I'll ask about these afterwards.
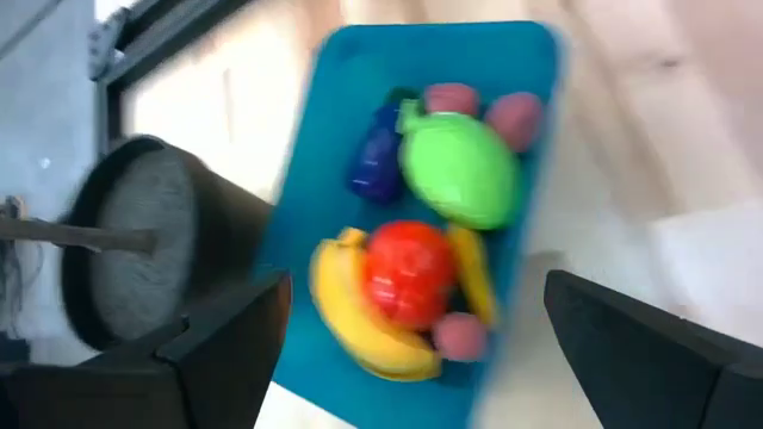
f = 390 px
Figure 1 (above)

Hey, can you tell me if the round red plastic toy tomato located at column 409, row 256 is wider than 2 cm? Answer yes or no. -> yes
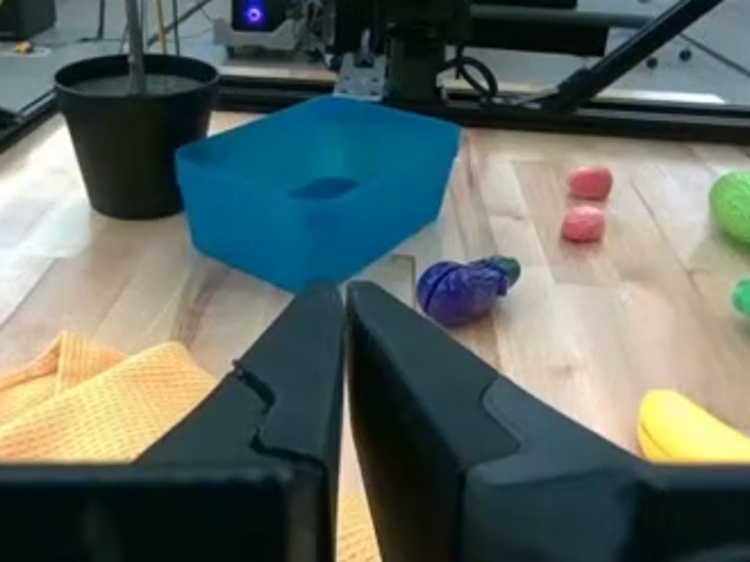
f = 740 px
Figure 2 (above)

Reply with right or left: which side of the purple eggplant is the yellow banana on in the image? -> right
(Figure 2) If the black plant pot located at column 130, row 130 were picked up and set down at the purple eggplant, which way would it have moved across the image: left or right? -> right
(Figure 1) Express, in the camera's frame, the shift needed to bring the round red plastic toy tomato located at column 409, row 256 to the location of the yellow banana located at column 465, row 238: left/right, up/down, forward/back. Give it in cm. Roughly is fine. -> right: 3 cm, up: 1 cm, forward: 1 cm
